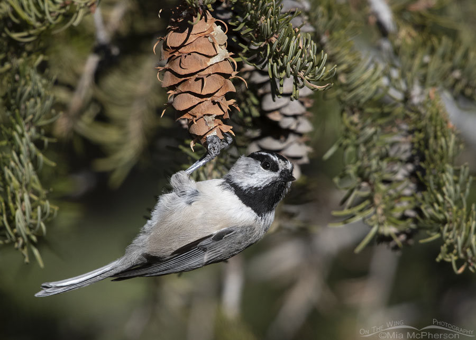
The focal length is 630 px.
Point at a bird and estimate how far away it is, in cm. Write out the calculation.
Position in the image: (200, 222)
Edges: (35, 294), (293, 167)
Size in pixels = √((293 - 35)² + (294 - 167)²) = 288 px
True size ≈ 14.8 cm
Distance = focal length × true size / size in pixels = 630 × 14.8 / 288 = 32.4 cm
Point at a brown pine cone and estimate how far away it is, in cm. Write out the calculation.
Position in the image: (198, 73)
Edges: (186, 9), (204, 144)
Size in pixels = √((204 - 186)² + (144 - 9)²) = 136 px
True size ≈ 5.4 cm
Distance = focal length × true size / size in pixels = 630 × 5.4 / 136 = 25.0 cm
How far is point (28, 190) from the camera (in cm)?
26.9
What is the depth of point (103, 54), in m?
0.319
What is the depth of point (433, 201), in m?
0.274
